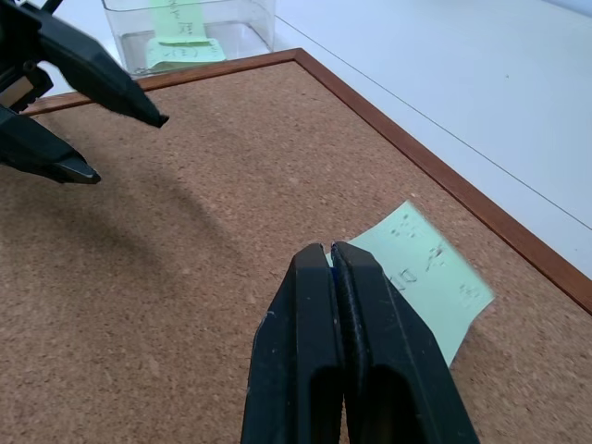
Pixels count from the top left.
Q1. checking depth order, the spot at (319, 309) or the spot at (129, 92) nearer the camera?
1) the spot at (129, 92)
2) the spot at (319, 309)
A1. 2) the spot at (319, 309)

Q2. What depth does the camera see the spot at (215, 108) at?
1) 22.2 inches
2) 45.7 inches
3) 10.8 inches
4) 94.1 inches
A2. 3) 10.8 inches

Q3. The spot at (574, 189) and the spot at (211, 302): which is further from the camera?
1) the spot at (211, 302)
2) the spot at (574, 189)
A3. 2) the spot at (574, 189)

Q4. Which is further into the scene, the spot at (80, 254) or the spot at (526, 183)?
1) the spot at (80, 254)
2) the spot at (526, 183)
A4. 2) the spot at (526, 183)

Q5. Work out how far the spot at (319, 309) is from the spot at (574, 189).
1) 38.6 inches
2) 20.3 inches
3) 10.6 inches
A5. 3) 10.6 inches

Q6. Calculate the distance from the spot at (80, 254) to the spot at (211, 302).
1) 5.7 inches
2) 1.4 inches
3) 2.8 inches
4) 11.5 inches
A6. 3) 2.8 inches

